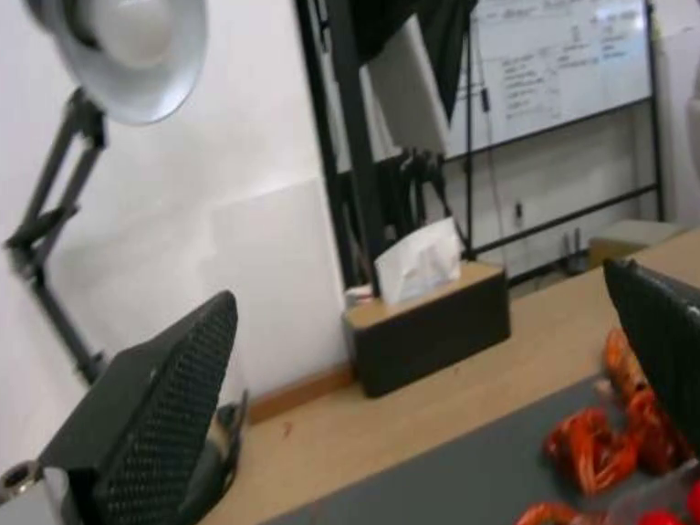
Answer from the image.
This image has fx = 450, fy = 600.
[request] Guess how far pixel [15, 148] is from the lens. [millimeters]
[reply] About 584 millimeters
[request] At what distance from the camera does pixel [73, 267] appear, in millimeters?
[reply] About 618 millimeters
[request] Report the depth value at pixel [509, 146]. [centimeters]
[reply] About 285.4 centimeters
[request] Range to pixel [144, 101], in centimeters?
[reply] About 35.4 centimeters
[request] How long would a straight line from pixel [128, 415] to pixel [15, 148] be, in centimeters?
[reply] About 64.3 centimeters
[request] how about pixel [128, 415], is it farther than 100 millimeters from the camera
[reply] No
